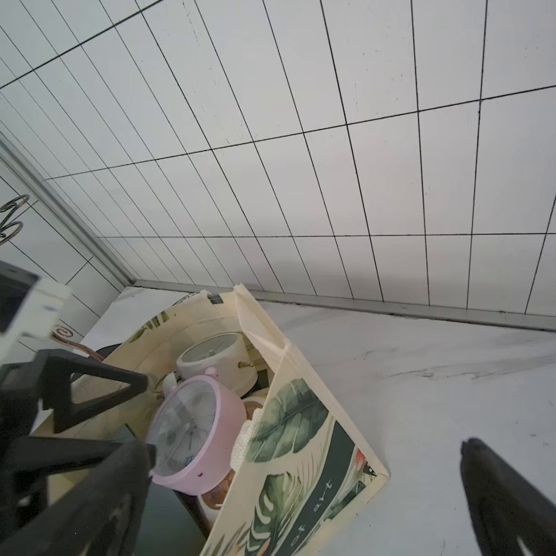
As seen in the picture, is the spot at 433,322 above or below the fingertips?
above
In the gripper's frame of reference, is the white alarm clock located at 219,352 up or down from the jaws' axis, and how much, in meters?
0.122 down
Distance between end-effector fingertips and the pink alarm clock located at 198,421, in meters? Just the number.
0.218
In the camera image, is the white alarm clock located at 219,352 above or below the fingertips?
above
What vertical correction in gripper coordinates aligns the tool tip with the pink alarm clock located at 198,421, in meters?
0.143 down
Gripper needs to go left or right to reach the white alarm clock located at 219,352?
left
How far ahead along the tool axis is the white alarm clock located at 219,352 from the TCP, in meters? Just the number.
0.194
